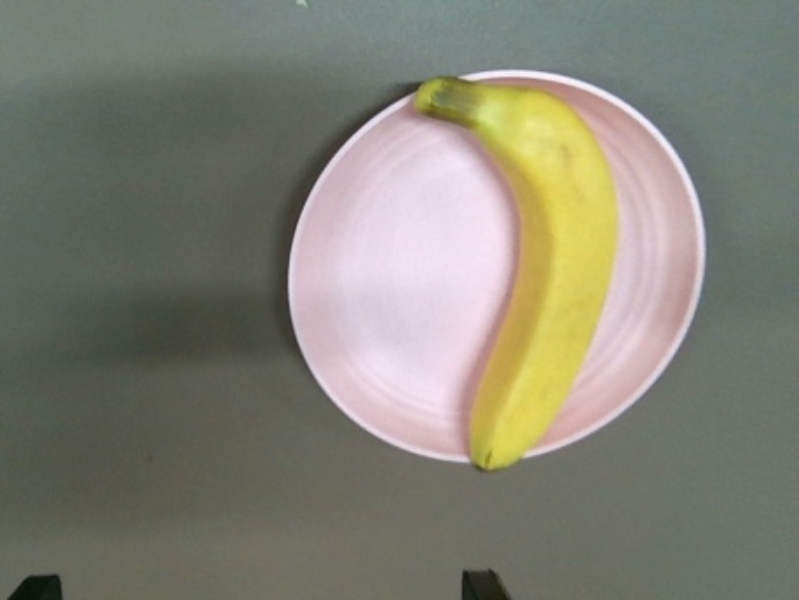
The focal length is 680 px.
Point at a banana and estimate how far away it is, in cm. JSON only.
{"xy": [541, 143], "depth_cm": 28.3}
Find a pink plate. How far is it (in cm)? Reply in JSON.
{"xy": [405, 231], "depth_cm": 33.5}
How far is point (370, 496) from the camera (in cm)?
40.6
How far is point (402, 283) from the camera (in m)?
0.34
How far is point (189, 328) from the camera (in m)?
0.37
